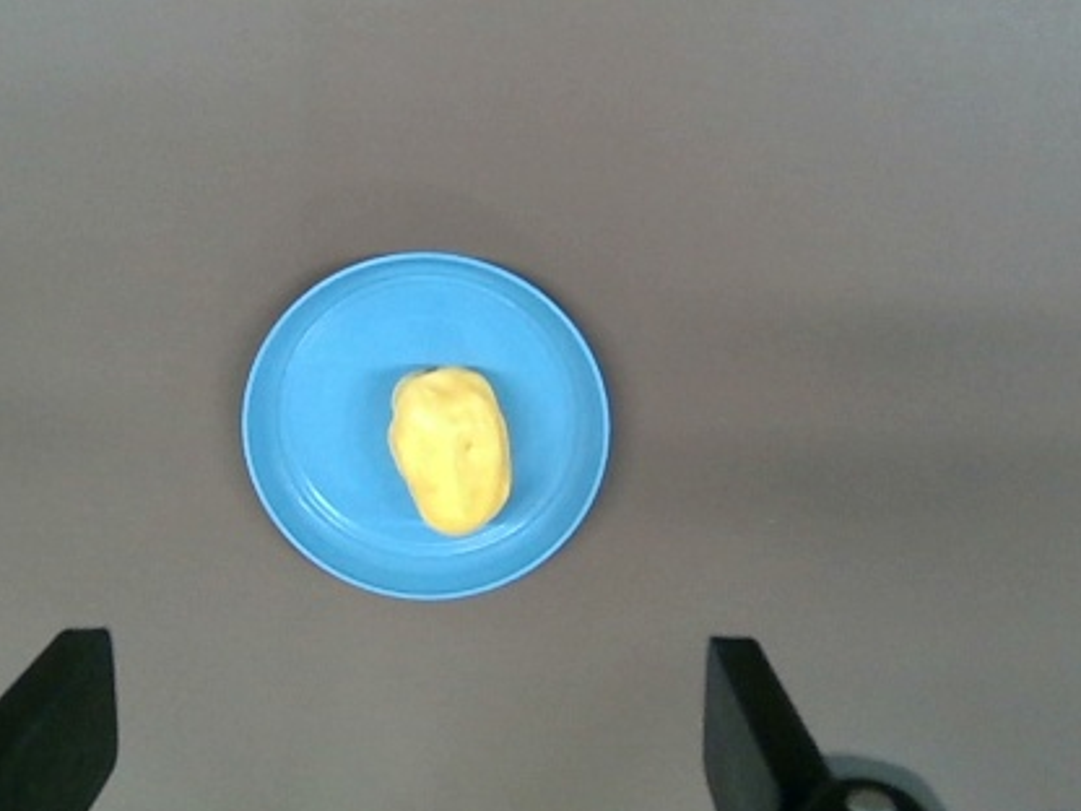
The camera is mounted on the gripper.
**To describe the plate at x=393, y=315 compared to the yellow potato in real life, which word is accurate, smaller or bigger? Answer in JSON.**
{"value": "bigger"}

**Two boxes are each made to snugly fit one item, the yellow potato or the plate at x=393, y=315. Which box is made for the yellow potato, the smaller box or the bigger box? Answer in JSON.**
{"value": "the smaller box"}

